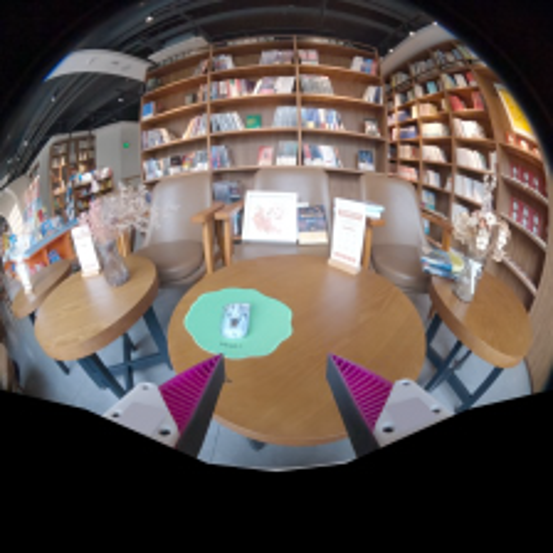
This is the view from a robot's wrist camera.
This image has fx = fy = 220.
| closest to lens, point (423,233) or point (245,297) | point (245,297) |
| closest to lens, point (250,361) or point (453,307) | point (250,361) |
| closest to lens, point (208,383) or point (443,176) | point (208,383) |
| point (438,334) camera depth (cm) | 104.8 |
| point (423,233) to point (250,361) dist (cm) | 135.0 |
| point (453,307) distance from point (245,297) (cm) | 60.3 |
